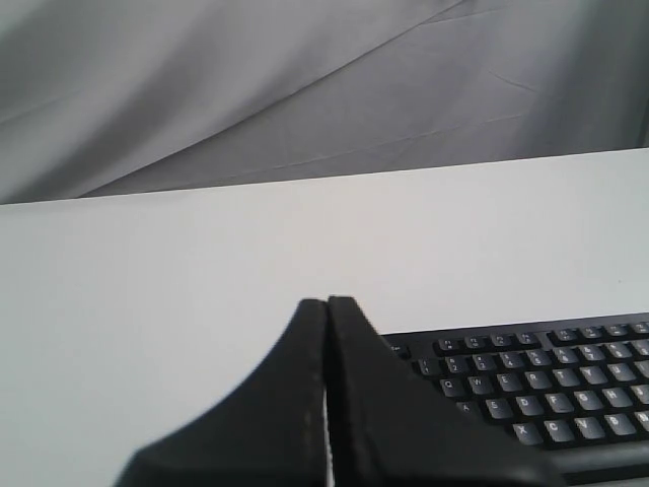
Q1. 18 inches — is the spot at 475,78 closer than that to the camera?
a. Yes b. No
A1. b.

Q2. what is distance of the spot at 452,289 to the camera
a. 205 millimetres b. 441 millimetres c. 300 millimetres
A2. b.

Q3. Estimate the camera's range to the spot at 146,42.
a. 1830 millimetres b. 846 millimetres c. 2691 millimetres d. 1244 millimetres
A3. b.

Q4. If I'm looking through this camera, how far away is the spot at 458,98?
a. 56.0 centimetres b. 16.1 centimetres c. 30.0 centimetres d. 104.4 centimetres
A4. d.

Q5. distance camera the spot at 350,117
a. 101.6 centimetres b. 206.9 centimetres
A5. a.

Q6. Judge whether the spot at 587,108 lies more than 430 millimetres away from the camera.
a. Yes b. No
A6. a.

